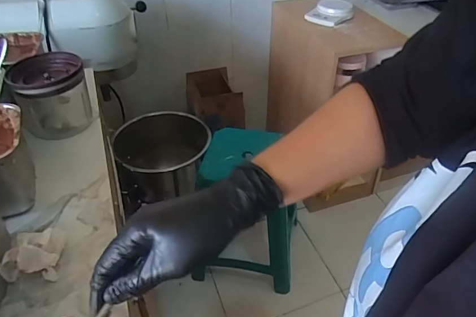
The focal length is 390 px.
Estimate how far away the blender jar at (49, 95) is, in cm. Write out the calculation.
Edge pixels: (6, 84), (86, 85)
Real size ≈ 13.9 cm
Apparent size = √((86 - 6)² + (85 - 84)²) = 80 px
Distance = focal length · real size / apparent size = 390 · 13.9 / 80 = 67.8 cm
